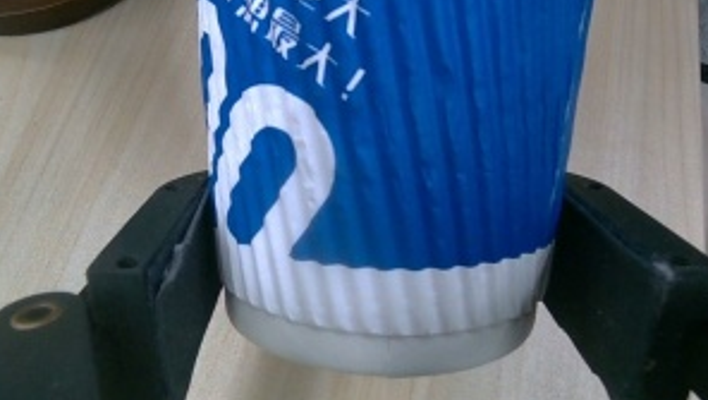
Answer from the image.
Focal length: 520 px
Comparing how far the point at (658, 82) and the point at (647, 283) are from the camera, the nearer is the point at (647, 283).
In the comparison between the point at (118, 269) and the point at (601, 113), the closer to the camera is the point at (118, 269).
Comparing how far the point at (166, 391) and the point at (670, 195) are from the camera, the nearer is the point at (166, 391).
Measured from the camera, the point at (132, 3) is seventeen centimetres away.
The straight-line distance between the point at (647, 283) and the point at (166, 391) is six centimetres.
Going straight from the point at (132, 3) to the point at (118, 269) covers fourteen centimetres.
